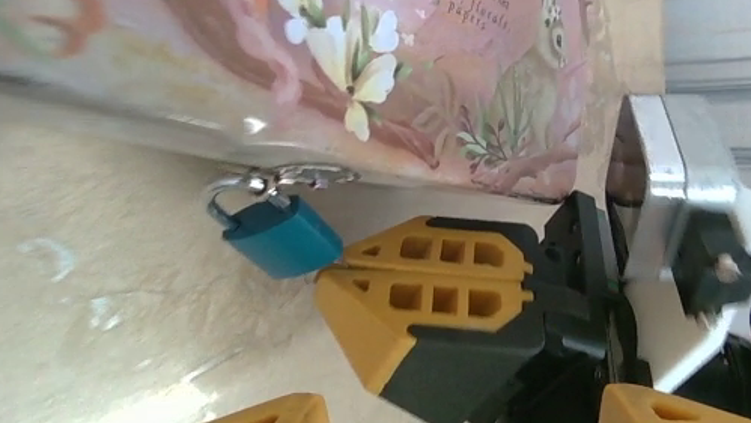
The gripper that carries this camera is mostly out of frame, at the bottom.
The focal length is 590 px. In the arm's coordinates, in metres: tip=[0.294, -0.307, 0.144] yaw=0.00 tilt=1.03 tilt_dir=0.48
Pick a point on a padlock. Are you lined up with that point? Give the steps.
Padlock: pixel (277, 232)
Spot straight below the gripper: (88, 313)
Offset right in the picture ≈ 0.025 m
Offset up in the picture ≈ 0.024 m
Picture right, in the arm's axes = (cos(yaw), sin(yaw)) = (cos(0.00), sin(0.00)) = (1.000, 0.000)
Picture up, in the arm's axes = (-sin(yaw), cos(yaw)) = (0.000, 1.000)
Move = offset right × picture right + offset up × picture up = 0.025 × (1.000, 0.000) + 0.024 × (0.000, 1.000) = (0.025, 0.024) m
Target = tip + move = (0.294, -0.307) + (0.025, 0.024) = (0.319, -0.283) m
Distance to move = √(0.025² + 0.024²) = 0.035 m
Lined up (within 0.02 m)? 0.035 ≥ 0.02, so no
